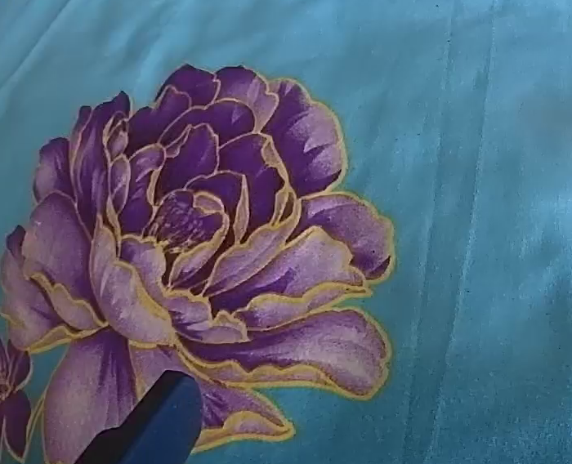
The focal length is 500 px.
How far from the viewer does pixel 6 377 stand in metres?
0.186

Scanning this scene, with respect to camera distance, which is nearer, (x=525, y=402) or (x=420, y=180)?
(x=525, y=402)

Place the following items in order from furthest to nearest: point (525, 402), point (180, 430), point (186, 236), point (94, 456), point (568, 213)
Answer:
point (186, 236)
point (568, 213)
point (525, 402)
point (180, 430)
point (94, 456)

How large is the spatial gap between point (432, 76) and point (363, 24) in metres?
0.049

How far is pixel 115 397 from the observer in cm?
16.9

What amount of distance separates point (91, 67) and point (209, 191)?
0.420 ft

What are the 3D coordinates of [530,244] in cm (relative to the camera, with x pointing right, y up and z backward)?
(8.3, -0.5, -15.6)

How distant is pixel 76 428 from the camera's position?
0.167m

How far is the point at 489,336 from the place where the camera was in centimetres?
14.7

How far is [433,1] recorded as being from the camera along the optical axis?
22.6 cm

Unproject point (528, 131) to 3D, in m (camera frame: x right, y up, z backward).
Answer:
(0.094, 0.040, -0.177)

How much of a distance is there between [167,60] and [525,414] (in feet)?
0.746

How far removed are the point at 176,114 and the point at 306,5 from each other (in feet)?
0.293

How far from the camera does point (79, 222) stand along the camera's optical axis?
0.682ft

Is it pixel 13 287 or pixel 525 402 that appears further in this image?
pixel 13 287

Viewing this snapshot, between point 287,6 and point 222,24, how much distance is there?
35mm

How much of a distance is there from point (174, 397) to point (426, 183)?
0.394ft

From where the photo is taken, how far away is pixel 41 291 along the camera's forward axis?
0.198m

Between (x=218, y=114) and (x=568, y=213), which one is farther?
(x=218, y=114)

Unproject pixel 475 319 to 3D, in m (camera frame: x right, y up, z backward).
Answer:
(0.060, -0.028, -0.151)

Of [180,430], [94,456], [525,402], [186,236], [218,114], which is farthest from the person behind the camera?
[218,114]

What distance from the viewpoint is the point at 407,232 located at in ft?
0.560

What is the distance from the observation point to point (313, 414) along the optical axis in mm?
151
